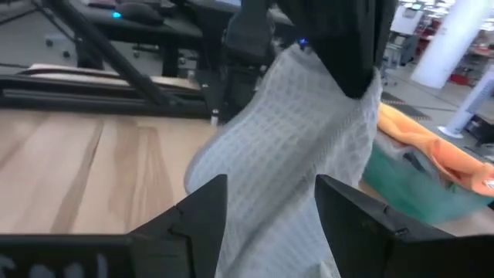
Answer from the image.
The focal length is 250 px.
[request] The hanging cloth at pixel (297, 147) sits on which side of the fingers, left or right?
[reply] To reach the hanging cloth at pixel (297, 147), the hand has to go right.
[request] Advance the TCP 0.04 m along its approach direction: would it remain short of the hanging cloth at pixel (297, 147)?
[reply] no
